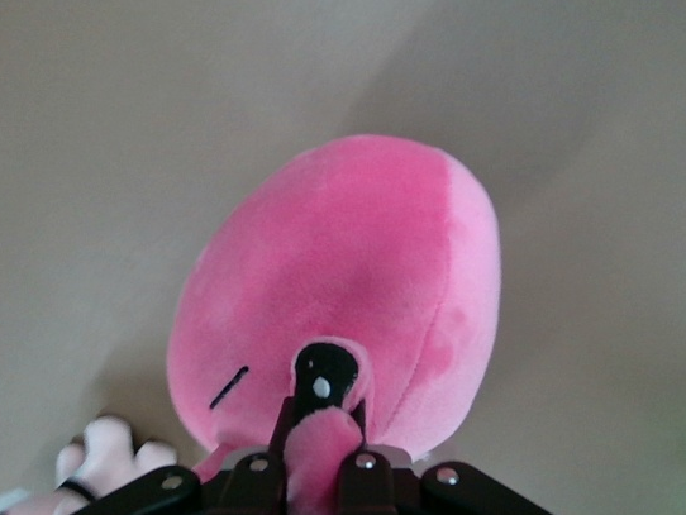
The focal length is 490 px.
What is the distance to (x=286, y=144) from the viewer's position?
0.387m

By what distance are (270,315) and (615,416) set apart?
1.467 ft

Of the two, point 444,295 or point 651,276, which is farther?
point 651,276

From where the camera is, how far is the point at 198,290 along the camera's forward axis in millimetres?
200

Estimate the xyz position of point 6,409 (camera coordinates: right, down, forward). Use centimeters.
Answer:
(-33.7, 15.2, 50.1)

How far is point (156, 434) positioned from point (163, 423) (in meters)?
0.018

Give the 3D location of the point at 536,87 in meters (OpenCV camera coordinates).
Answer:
(0.147, -0.129, 0.364)

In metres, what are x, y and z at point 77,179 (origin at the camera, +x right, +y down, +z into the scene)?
(-0.218, -0.065, 0.405)

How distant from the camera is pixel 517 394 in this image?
18.67 inches

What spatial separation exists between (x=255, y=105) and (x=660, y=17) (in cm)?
30.5

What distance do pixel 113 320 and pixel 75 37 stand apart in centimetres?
24.2

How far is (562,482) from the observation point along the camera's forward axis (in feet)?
1.694

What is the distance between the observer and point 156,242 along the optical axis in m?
0.425

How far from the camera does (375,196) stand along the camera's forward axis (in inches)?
7.15

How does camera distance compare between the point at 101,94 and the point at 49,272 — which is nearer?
the point at 101,94

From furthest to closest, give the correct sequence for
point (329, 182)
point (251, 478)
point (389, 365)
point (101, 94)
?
point (101, 94) > point (329, 182) > point (389, 365) > point (251, 478)

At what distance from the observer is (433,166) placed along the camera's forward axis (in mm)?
192

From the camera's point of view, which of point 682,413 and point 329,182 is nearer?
point 329,182

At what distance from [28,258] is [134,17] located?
23.1cm

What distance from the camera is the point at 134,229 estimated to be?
0.421 metres

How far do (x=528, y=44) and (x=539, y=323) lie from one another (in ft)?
0.784

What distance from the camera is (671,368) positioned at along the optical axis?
45.7 cm

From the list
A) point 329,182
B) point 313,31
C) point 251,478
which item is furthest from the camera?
point 313,31
